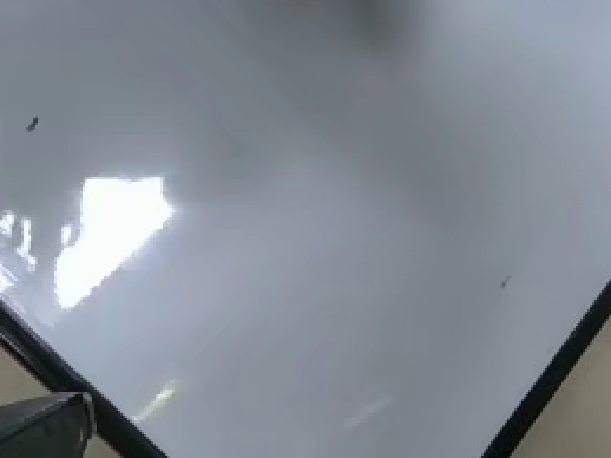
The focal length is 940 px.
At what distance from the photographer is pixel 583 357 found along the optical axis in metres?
0.17

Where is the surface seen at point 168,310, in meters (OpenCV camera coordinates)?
(-0.020, 0.012, 0.139)

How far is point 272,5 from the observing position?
160 mm

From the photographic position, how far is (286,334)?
14.4 cm

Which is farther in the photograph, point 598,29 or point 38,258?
point 598,29

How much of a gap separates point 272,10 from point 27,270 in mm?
60

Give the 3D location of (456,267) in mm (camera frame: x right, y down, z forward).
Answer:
(26, 7, 159)

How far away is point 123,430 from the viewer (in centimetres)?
13.1

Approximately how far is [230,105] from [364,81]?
0.98 inches

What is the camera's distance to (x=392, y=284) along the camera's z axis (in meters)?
0.15

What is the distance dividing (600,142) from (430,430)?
6.9 cm

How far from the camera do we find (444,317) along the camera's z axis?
6.10 inches

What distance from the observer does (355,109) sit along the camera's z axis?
0.16 meters

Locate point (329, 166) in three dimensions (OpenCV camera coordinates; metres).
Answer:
(0.004, -0.010, 0.156)

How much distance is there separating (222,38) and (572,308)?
0.250ft

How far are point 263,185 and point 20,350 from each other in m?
0.05

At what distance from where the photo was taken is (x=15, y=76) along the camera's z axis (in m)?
0.14

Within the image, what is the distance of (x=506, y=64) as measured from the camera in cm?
17.6

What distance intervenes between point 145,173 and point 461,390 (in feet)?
0.20

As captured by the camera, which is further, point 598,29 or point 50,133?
point 598,29

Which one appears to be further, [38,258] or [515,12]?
[515,12]
